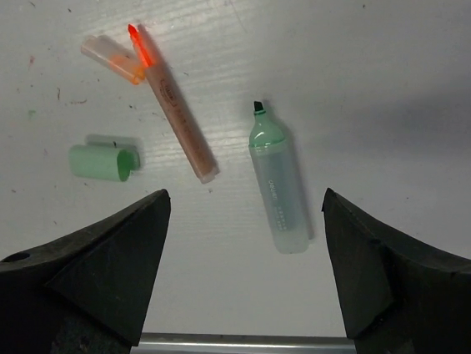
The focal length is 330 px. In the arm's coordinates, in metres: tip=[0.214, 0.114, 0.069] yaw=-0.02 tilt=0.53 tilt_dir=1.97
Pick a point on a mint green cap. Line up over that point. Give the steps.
Mint green cap: pixel (97, 162)
Spot straight below the gripper: (269, 156)
Offset right in the picture ~ -0.118 m
Offset up in the picture ~ -0.013 m
Picture right, in the arm's axes = (cos(yaw), sin(yaw)) = (cos(-0.02), sin(-0.02)) = (1.000, -0.020)
Picture up, in the arm's axes = (-sin(yaw), cos(yaw)) = (0.020, 1.000)
Move = offset right * picture right + offset up * picture up = -0.118 * (1.000, -0.020) + (-0.013) * (0.020, 1.000) = (-0.118, -0.011) m
Goal = tip + move = (0.214, 0.114) + (-0.118, -0.011) = (0.096, 0.103) m
Distance to move = sqrt((-0.118)**2 + (-0.011)**2) = 0.119 m
Already lined up (within 0.02 m)? 0.119 >= 0.02, so no
